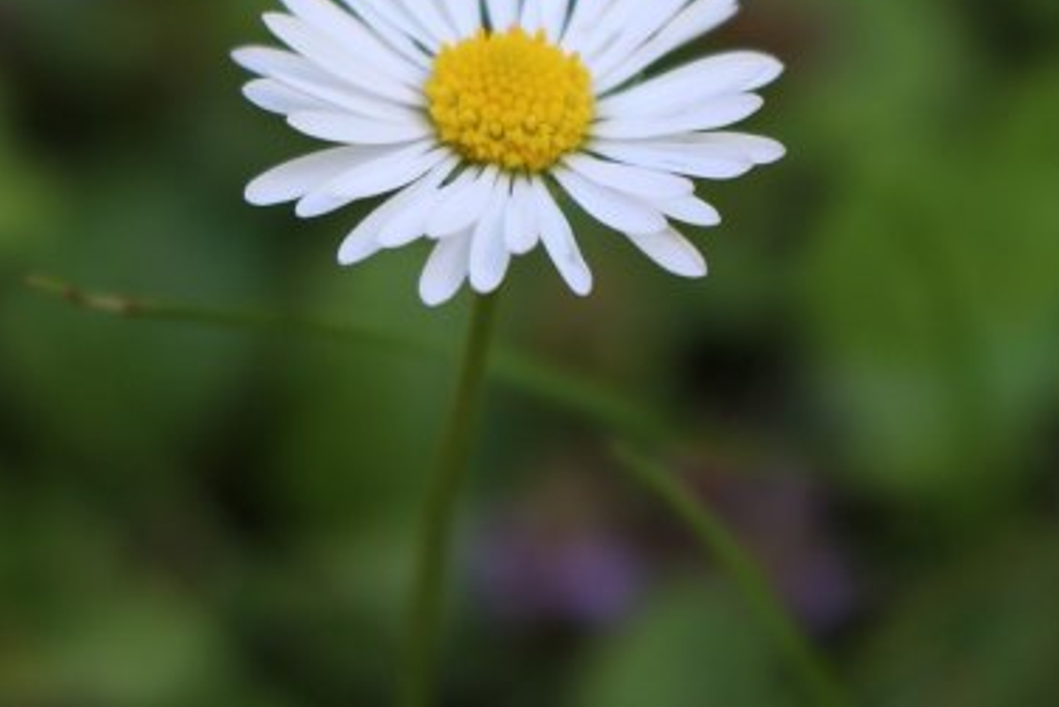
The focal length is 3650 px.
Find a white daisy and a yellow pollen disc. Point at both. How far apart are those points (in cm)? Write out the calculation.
White daisy: pixel (508, 99), depth ~ 14.8 cm
Yellow pollen disc: pixel (511, 99), depth ~ 14.8 cm
Offset across the image ~ 0.0 cm
Depth offset = 14.8 - 14.8 = 0.0 cm
Total distance = sqrt(offset across the image**2 + depth offset**2) = sqrt(0.0**2 + 0.0**2) = 0.0 cm
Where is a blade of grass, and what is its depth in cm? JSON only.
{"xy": [378, 339], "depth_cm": 15.1}
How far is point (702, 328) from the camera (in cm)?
22.1
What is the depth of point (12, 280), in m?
0.215
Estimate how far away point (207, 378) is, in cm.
21.3
